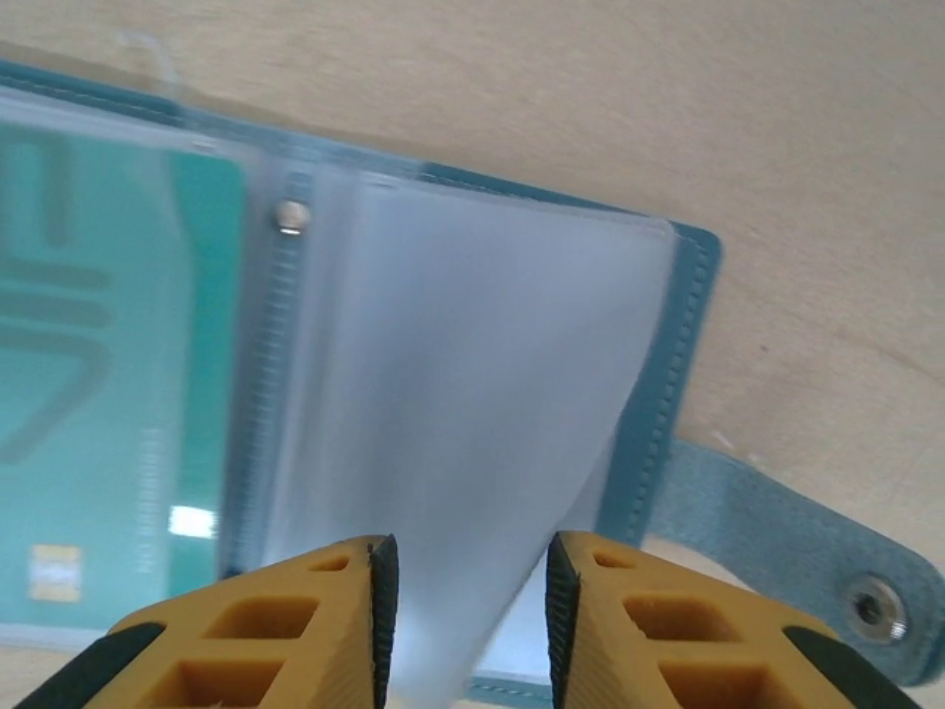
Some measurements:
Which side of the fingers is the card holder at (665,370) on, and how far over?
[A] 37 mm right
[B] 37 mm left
[A] 37 mm right
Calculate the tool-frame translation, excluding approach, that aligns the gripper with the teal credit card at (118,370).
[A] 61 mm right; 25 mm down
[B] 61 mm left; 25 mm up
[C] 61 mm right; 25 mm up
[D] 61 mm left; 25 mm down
[B] 61 mm left; 25 mm up
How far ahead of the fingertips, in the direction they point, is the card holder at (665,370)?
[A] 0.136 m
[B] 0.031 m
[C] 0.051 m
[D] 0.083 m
[B] 0.031 m
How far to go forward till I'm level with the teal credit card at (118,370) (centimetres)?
1.7 cm
